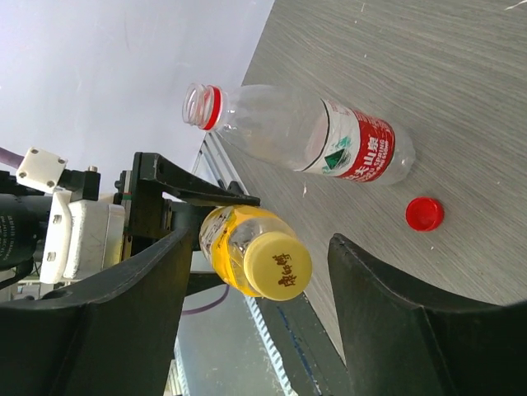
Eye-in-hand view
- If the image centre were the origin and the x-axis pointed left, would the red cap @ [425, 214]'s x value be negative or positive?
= negative
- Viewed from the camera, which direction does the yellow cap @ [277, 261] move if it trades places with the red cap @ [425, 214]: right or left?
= right
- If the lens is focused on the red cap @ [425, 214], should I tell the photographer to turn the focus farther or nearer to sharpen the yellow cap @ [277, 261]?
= nearer
